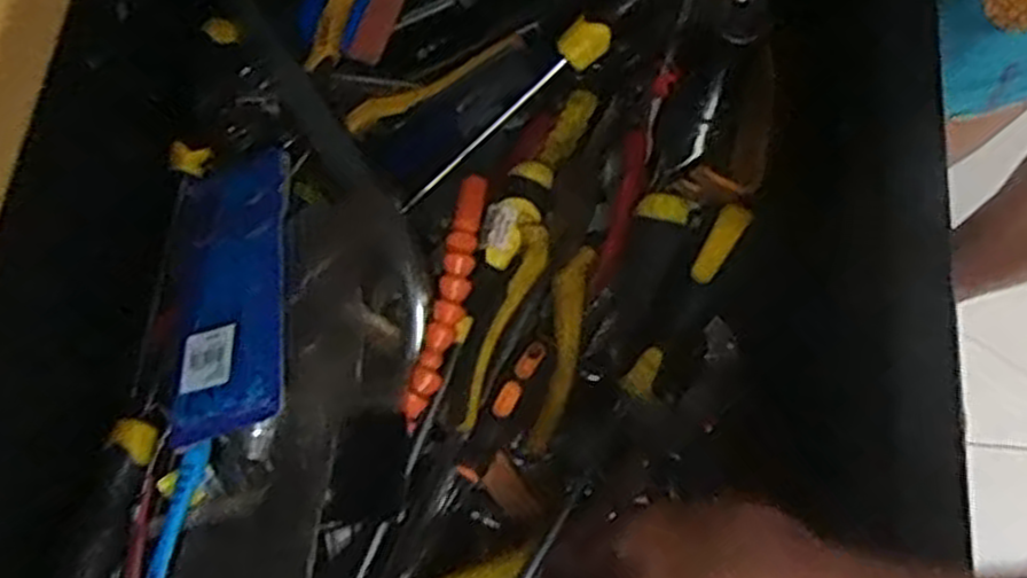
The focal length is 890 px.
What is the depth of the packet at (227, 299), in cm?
49.3
